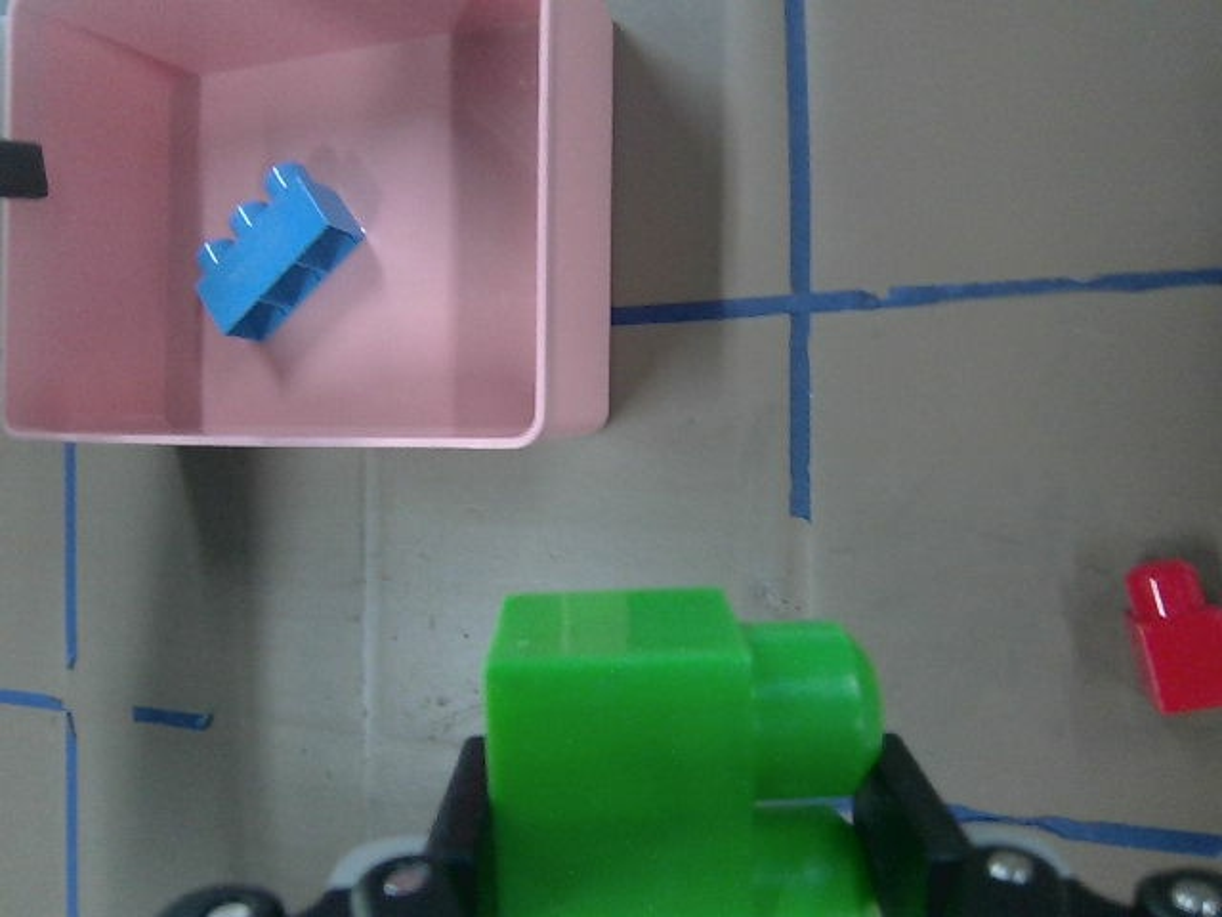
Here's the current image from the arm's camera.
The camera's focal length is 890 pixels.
Camera directions only: what left/right, up/down and forward/back move takes the red block at column 1173, row 625 to the glossy light blue three-stud brick at column 291, row 239? Left 40.1 centimeters; up 18.7 centimeters; forward 13.9 centimeters
Would the glossy light blue three-stud brick at column 291, row 239 be too wide for fingers opened to 3 centimeters? Reply YES or NO. YES
